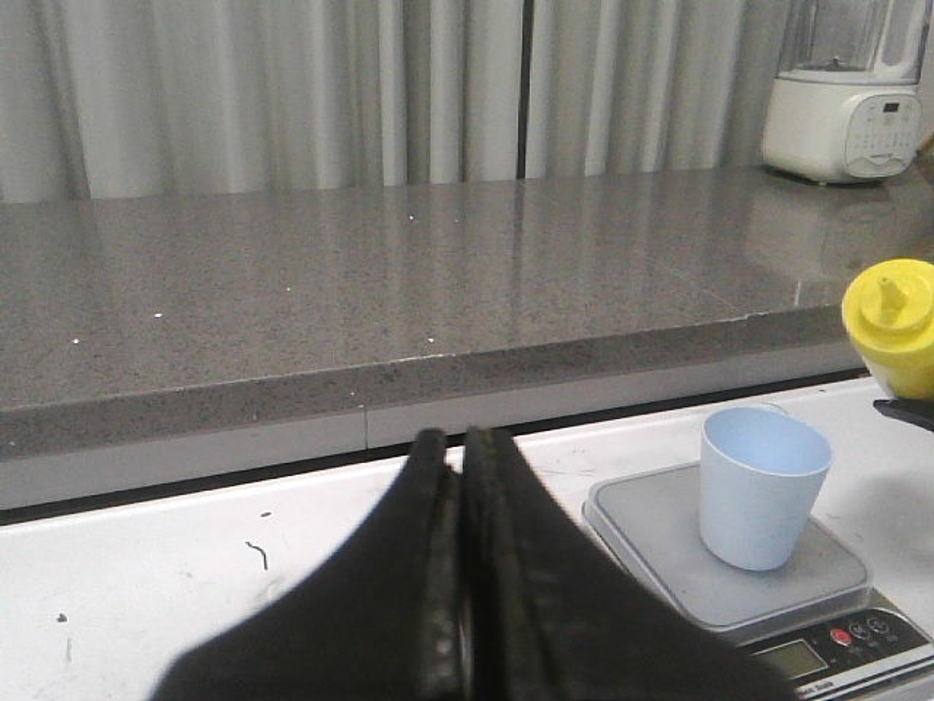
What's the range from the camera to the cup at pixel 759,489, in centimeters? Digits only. 42.1
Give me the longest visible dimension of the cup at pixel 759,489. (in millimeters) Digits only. 103
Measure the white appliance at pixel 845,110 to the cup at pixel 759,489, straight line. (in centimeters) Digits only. 95.0
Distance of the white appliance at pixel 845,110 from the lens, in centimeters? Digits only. 114.9
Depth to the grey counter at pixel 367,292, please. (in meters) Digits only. 0.738
